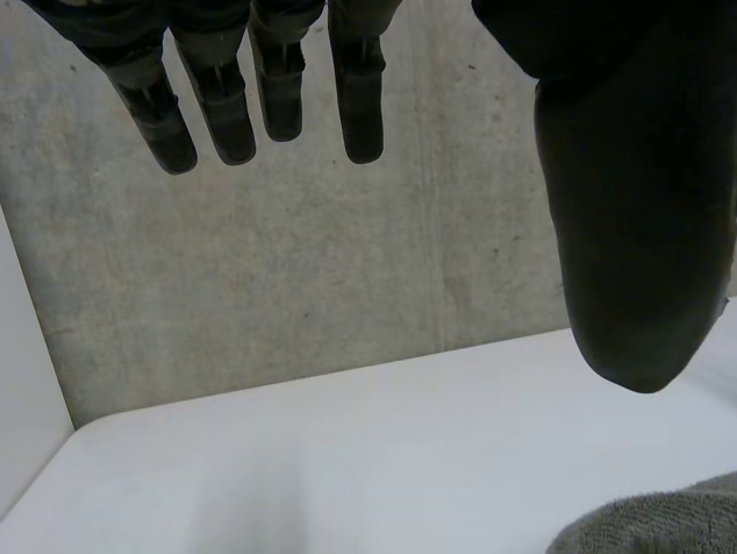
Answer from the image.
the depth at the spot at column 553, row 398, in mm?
567

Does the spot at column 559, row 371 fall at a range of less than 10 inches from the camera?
no

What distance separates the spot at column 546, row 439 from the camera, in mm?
493

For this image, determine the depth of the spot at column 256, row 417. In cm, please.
61.7

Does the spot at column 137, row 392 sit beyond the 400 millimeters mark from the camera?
yes

